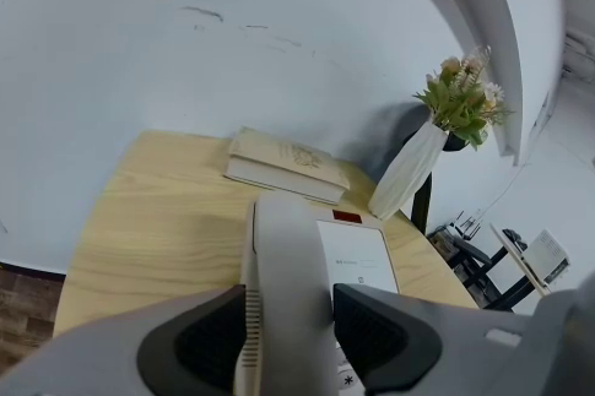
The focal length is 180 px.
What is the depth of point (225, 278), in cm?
18.1
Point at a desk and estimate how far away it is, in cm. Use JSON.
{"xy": [140, 243], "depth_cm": 16.9}
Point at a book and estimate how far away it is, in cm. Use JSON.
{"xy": [281, 166], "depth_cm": 30.5}
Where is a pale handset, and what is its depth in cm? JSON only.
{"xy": [288, 265], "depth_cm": 8.9}
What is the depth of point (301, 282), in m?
0.085
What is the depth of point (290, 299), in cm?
8.0
